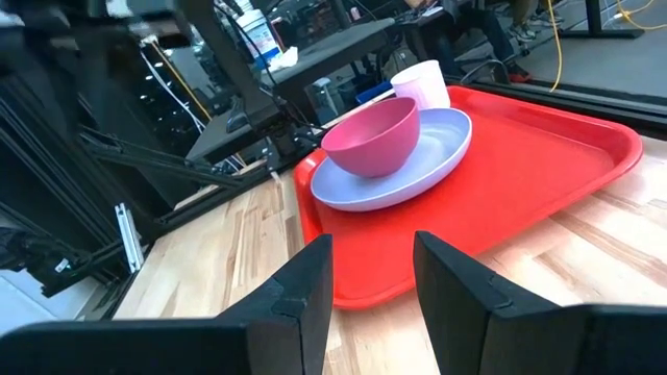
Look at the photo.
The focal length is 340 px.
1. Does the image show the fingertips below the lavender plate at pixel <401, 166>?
yes
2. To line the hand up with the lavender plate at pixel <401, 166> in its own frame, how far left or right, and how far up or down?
74 mm to the right; 83 mm down
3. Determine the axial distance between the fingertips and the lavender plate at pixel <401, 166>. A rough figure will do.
361 mm
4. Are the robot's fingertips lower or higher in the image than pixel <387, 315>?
higher
